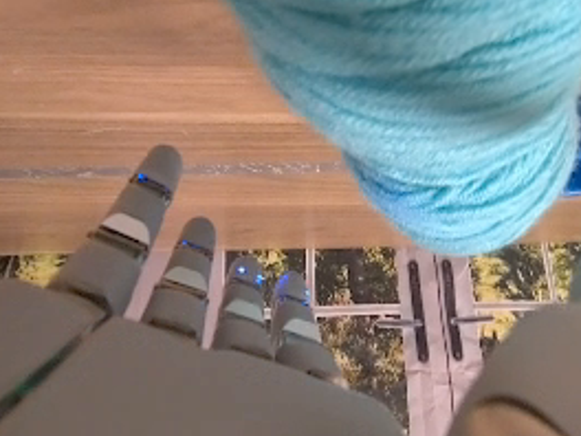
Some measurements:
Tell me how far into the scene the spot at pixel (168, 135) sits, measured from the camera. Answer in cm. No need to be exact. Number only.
36
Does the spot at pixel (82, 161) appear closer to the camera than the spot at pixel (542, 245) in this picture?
yes
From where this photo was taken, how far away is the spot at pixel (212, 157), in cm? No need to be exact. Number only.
39
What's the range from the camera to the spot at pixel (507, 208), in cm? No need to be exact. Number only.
20
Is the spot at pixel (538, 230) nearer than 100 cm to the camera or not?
yes
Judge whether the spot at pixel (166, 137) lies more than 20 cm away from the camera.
yes
